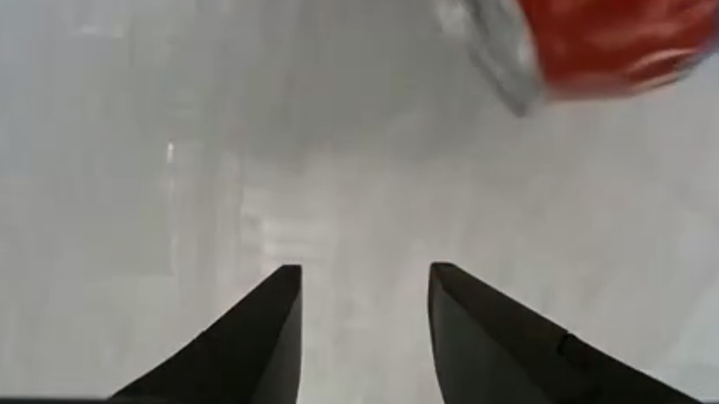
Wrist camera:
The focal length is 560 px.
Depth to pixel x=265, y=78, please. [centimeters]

12.9cm

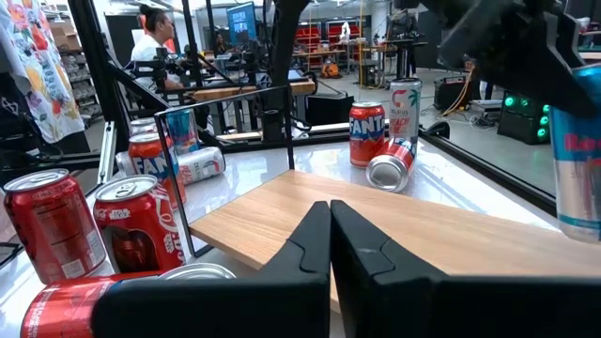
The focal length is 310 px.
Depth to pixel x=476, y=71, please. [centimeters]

25.0cm

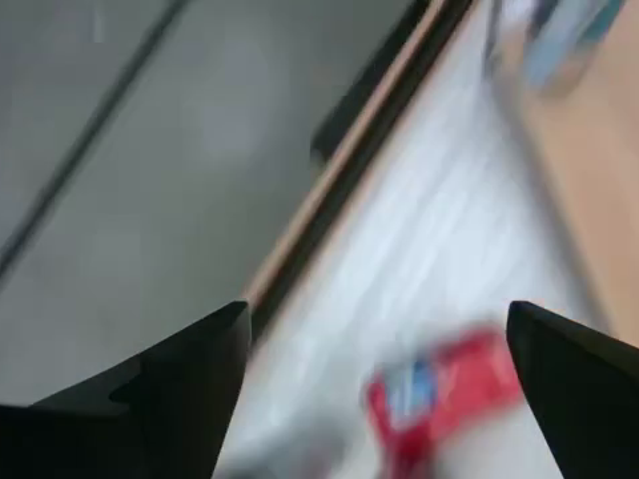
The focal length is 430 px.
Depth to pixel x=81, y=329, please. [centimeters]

141.9cm

